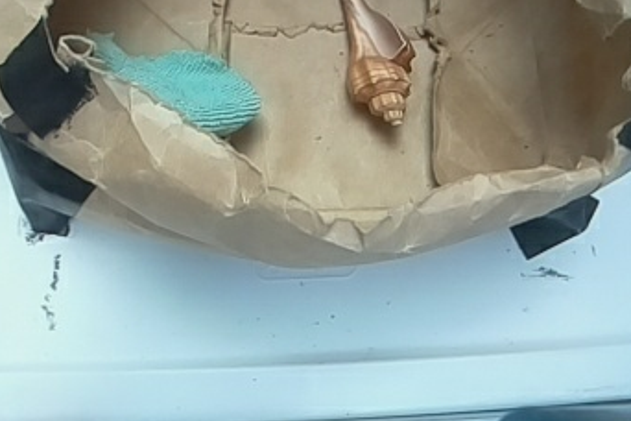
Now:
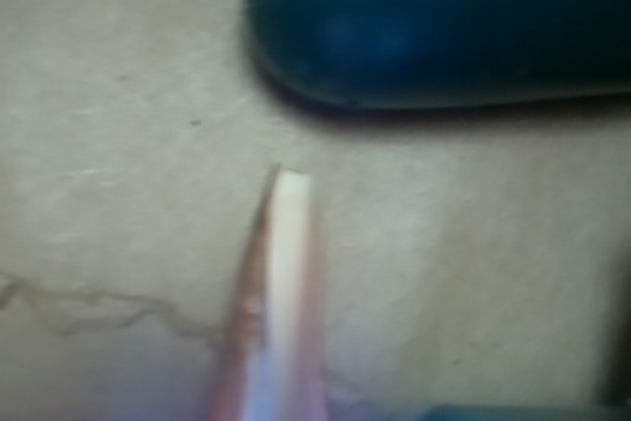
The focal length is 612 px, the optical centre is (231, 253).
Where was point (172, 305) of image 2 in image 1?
[314, 22]
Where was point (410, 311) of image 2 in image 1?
[371, 6]
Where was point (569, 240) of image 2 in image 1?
out of view
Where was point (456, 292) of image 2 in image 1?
out of view
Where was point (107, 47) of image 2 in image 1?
out of view
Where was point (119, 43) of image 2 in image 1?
out of view
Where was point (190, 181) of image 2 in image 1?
out of view
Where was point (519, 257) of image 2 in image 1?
out of view
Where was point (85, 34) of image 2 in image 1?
out of view
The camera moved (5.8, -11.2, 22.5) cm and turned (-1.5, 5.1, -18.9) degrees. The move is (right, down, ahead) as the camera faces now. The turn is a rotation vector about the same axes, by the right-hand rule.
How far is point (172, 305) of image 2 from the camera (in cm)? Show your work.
Match in image 1: (314, 22)
Lens distortion: small
Without the rotation = (314, 22) rotated by (1.5, -5.1, 18.9) degrees = (333, 38)
Shift in y = 38 - 305 = -267 px
Pixels from centre = 38 - 253 = -215 px
Depth = (focal length * move down - pixels from centre * move ahead) / shift = (612 * (-11.2) - (-215) * 22.5) / (-267) = (-6854.4 - (-4837.5)) / (-267) = -2016.9 / (-267) = 7.6 cm
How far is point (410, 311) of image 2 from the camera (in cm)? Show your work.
Match in image 1: (371, 6)
Lens distortion: small
Without the rotation = (371, 6) rotated by (1.5, -5.1, 18.9) degrees = (390, 42)
Shift in y = 42 - 311 = -269 px
Pixels from centre = 42 - 253 = -211 px
Depth = (focal length * move down - pixels from centre * move ahead) / shift = (612 * (-11.2) - (-211) * 22.5) / (-269) = (-6854.4 - (-4747.5)) / (-269) = -2106.9 / (-269) = 7.8 cm
